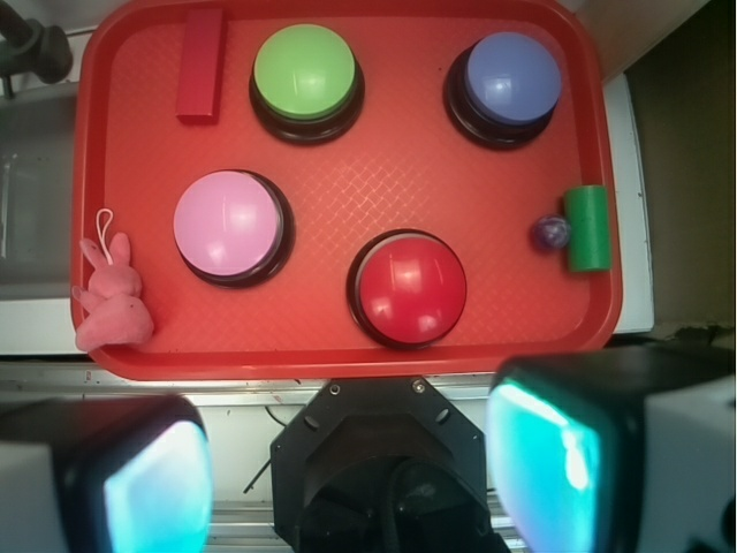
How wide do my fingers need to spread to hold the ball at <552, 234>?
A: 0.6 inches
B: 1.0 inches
B

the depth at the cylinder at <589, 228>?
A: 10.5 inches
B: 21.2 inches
A

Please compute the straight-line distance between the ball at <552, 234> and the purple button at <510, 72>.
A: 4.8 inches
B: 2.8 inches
A

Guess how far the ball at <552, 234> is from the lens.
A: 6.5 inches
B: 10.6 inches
B

